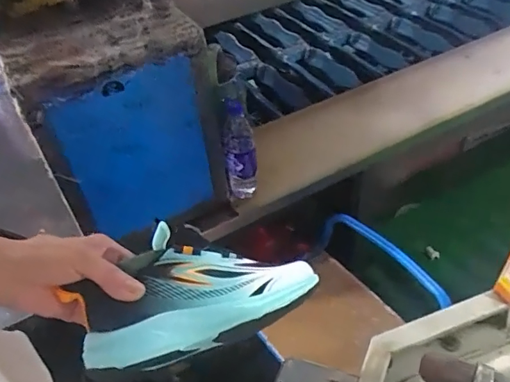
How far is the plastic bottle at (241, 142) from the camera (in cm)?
95.8
